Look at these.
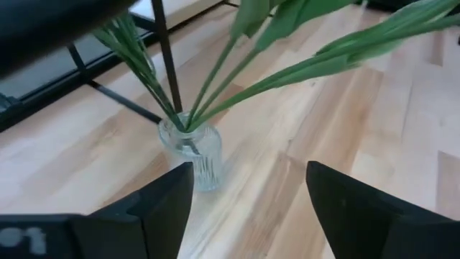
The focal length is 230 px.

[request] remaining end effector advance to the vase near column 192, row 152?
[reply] 0.096 metres
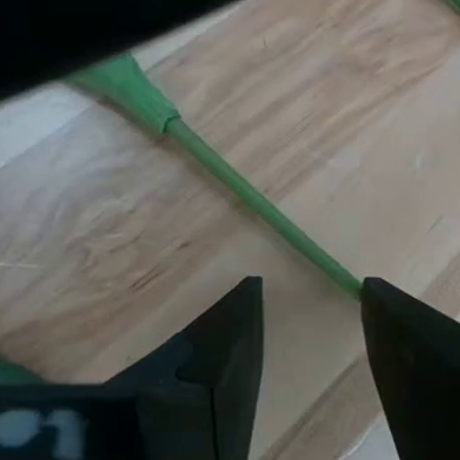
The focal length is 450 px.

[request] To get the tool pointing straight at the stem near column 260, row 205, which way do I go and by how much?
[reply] left: 0.014 metres / up: 0.020 metres
